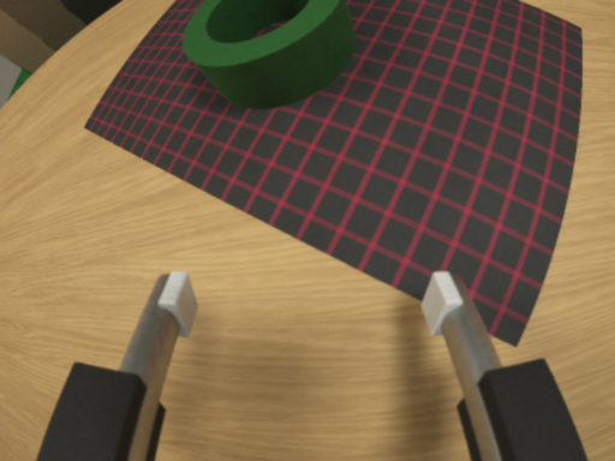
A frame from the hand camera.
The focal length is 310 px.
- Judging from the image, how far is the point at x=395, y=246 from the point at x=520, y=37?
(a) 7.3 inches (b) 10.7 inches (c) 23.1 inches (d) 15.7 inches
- (a)
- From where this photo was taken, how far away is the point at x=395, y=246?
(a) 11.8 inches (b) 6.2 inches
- (b)
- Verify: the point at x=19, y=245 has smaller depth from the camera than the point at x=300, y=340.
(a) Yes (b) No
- (b)
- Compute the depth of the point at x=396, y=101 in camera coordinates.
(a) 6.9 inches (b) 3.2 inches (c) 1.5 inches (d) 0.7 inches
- (a)
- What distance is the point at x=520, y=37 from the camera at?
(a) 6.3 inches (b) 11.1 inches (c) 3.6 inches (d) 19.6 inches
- (a)
